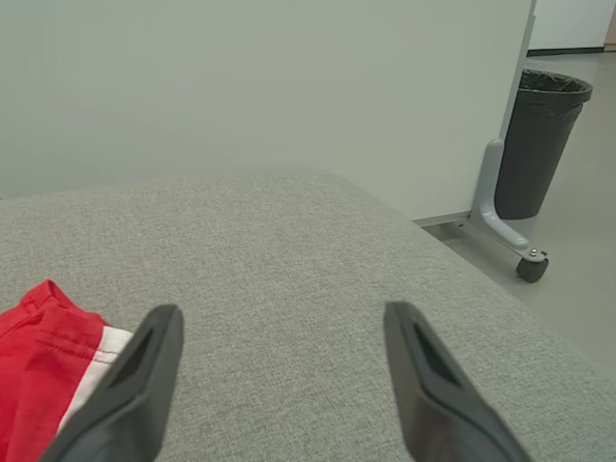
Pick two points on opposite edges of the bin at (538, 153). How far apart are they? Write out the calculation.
Real size ~ 33.6 cm
Edge pixels: (521, 217), (559, 75)
Apparent size = sqrt((559 - 521)**2 + (217 - 75)**2) = 147 px
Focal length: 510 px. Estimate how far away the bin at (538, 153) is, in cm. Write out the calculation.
Depth = focal length * real size / apparent size = 510 * 33.6 / 147 = 116.6 cm
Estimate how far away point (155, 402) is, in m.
0.09
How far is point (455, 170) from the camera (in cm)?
103.0
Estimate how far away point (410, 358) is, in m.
0.09
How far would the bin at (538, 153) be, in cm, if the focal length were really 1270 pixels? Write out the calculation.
Depth = focal length * real size / apparent size = 1270 * 33.6 / 147 = 290.3 cm
